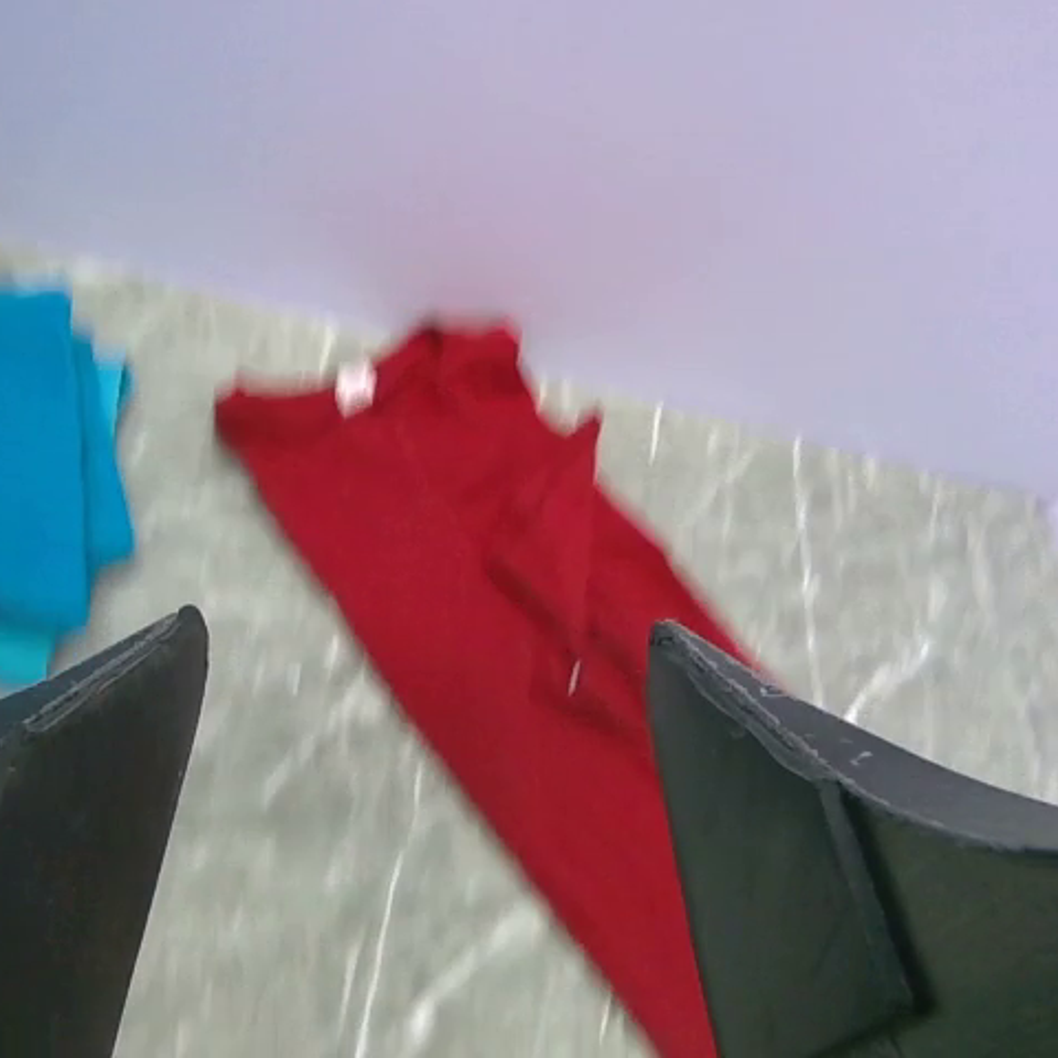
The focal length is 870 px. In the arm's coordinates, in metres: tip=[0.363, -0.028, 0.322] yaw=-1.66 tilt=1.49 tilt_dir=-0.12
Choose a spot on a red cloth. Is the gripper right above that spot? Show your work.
Red cloth: pixel (492, 583)
Spot straight below the gripper: (171, 932)
Gap right in the image ≈ 0.154 m
Gap up in the image ≈ 0.216 m
Image right, in the arm's axes = (cos(yaw), sin(yaw)) = (cos(-1.66), sin(-1.66)) = (-0.089, -0.996)
Image up, in the arm's axes = (-sin(yaw), cos(yaw)) = (0.996, -0.089)
Move = gap right × image right + gap up × image up = 0.154 × (-0.089, -0.996) + 0.216 × (0.996, -0.089) = (0.201, -0.173) m
Goal = tip + move = (0.363, -0.028) + (0.201, -0.173) = (0.564, -0.201) m
Length of the move = √(0.201² + (-0.173)²) = 0.265 m
Lined up (within 0.02 m)? 0.265 ≥ 0.02, so no
